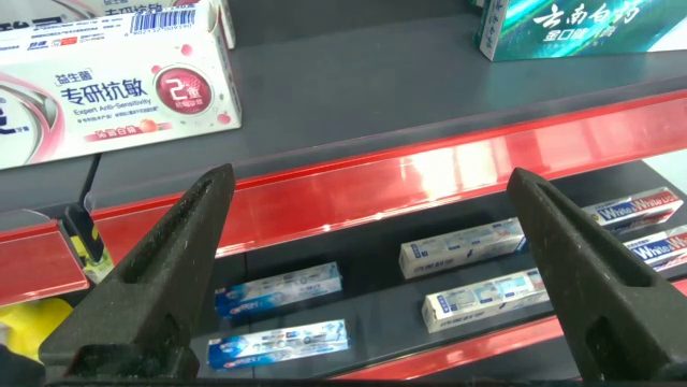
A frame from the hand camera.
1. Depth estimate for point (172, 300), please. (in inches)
The camera is 3.2 in from point (172, 300).
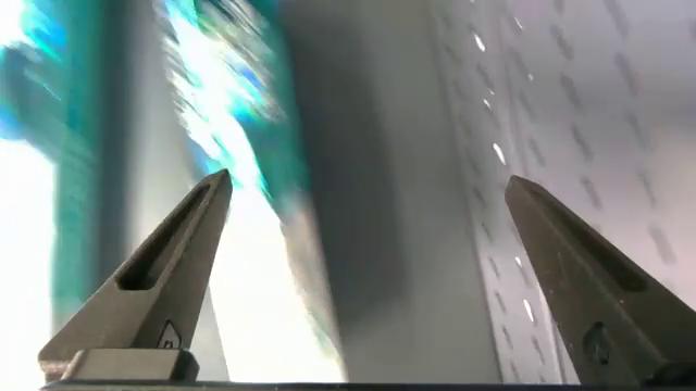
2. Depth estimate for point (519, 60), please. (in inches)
The camera is 7.8 in from point (519, 60).
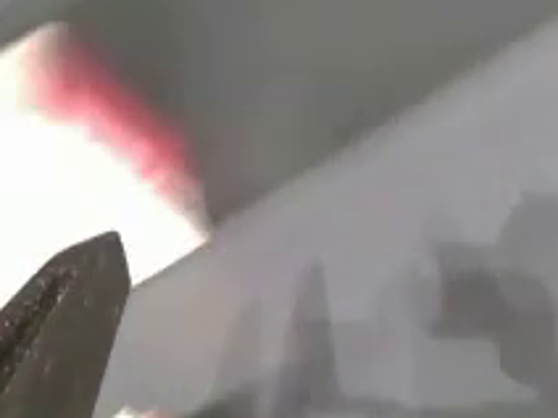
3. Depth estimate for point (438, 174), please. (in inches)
The camera is 9.3 in from point (438, 174).
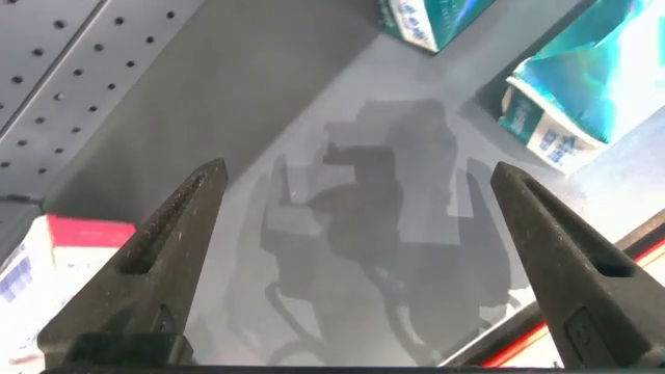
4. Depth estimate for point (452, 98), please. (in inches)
The camera is 6.8 in from point (452, 98).
